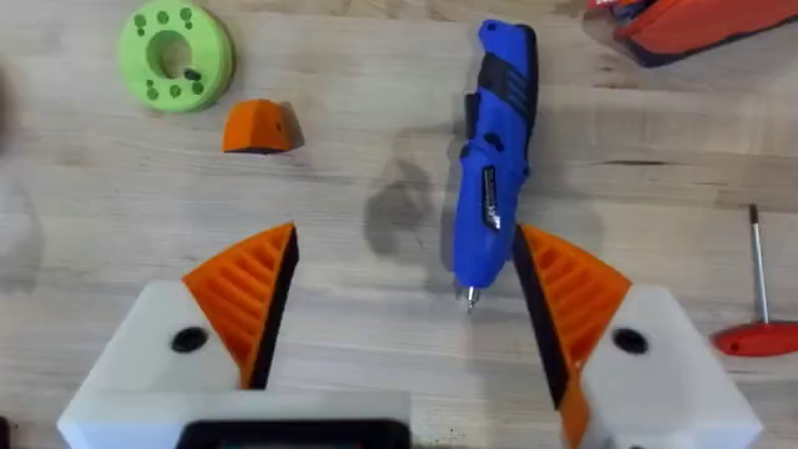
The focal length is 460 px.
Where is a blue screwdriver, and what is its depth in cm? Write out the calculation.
Position in the image: (495, 162)
Edge pixels: (475, 299), (511, 24)
Apparent size = sqrt((511 - 475)**2 + (299 - 24)**2) = 277 px
True size ~ 21.2 cm
Distance = focal length * true size / apparent size = 460 * 21.2 / 277 = 35.2 cm
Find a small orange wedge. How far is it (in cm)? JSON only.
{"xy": [259, 127], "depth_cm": 31.8}
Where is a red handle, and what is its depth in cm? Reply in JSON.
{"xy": [763, 339], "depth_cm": 37.1}
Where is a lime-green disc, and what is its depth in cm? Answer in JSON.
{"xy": [175, 56], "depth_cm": 38.0}
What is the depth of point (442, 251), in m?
0.391
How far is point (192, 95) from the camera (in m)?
0.365
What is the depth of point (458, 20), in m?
0.366
